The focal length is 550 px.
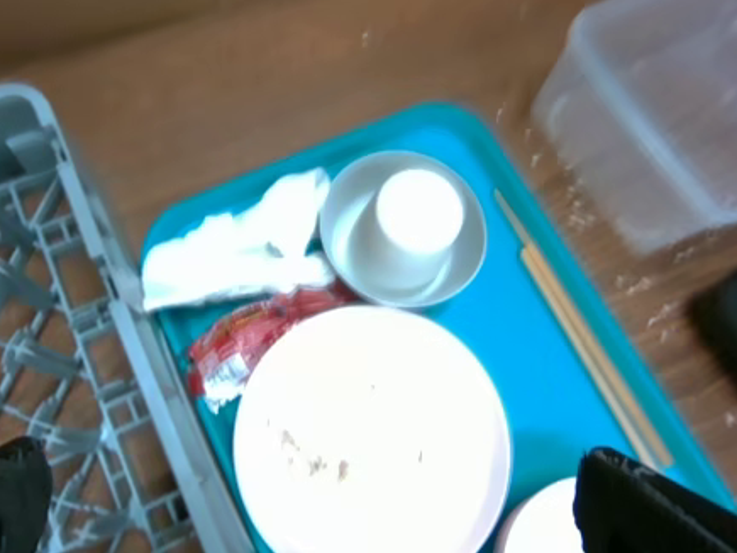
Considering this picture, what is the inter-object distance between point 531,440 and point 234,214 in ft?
0.912

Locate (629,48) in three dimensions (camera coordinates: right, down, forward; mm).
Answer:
(229, -201, 504)

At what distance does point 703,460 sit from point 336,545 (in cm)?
26.7

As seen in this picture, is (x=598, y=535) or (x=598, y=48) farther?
(x=598, y=48)

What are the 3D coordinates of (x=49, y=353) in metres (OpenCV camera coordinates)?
(-0.217, 0.053, 0.356)

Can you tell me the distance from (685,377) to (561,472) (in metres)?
0.130

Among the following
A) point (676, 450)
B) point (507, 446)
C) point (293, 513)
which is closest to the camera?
point (293, 513)

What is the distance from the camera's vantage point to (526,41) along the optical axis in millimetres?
533

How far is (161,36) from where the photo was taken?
476mm

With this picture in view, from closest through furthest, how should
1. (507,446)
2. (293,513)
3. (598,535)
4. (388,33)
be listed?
(598,535) → (293,513) → (507,446) → (388,33)

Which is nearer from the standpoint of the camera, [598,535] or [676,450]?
[598,535]

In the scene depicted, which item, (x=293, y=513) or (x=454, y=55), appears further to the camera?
(x=454, y=55)

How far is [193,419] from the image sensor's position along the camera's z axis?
33.6 centimetres

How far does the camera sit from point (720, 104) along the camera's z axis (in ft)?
1.778

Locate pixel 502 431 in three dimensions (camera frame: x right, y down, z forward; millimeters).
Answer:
(91, 106, 389)

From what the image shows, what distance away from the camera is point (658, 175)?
40.4 centimetres

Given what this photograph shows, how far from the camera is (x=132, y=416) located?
357mm

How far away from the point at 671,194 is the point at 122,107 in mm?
430

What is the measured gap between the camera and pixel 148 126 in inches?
17.55

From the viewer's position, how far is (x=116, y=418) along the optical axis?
0.354 metres

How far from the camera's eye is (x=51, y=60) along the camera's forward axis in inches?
17.77

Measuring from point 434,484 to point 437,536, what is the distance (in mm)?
33

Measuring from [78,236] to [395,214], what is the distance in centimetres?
23.5
